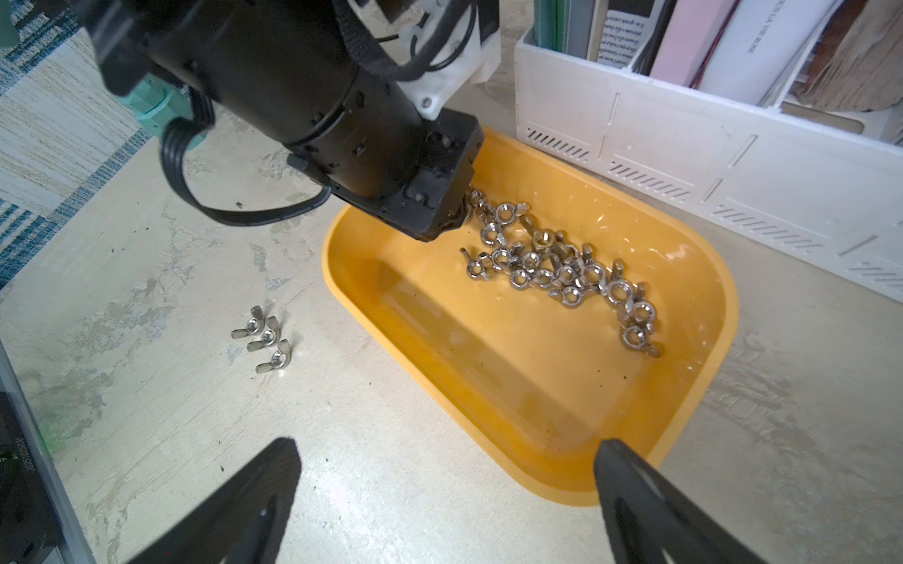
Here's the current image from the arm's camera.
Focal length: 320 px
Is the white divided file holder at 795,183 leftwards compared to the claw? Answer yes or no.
No
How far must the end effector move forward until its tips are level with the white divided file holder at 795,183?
The white divided file holder at 795,183 is 131 millimeters ahead.
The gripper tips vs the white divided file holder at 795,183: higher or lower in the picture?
In the picture, the gripper tips appear lower than the white divided file holder at 795,183.
